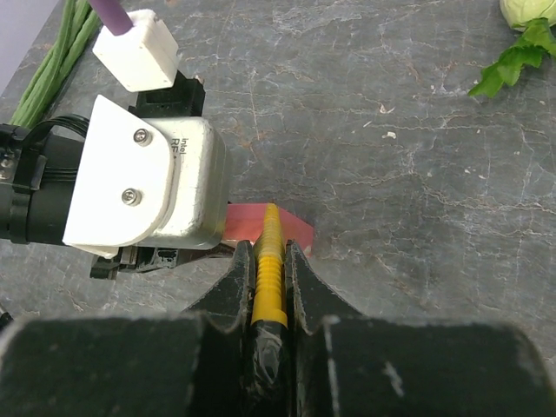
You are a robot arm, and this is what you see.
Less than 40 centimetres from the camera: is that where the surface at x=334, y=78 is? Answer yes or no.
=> yes
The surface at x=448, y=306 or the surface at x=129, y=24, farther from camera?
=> the surface at x=448, y=306
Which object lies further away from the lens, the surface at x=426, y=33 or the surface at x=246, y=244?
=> the surface at x=426, y=33
